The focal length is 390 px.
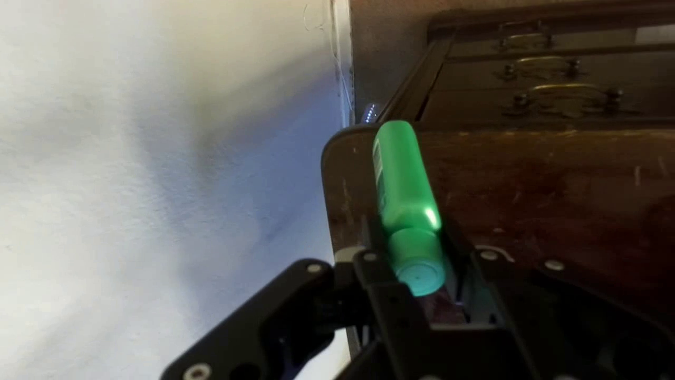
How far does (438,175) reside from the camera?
252 mm

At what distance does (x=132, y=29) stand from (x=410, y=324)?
1.417 ft

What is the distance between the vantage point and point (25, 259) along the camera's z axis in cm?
32.1

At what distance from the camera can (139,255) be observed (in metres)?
0.434

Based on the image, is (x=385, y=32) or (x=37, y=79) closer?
(x=37, y=79)

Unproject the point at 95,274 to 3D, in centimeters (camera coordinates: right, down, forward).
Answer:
(-24.2, 8.1, 38.3)

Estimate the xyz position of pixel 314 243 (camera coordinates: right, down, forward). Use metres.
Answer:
(-0.059, 0.118, 0.896)

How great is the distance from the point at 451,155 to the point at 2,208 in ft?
1.113

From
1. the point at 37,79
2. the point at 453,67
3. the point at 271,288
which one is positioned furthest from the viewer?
the point at 453,67

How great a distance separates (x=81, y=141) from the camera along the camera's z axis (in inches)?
14.05

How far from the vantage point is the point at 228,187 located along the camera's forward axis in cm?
57.7

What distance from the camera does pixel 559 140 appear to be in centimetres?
21.9

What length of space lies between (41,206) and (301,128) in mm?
516

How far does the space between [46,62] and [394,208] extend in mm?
332

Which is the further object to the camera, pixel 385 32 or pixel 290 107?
pixel 385 32

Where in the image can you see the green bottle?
(405, 179)

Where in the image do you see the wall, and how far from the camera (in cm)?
(157, 184), 44.9 cm

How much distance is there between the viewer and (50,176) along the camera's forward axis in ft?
1.093

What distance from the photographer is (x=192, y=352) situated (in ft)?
0.281
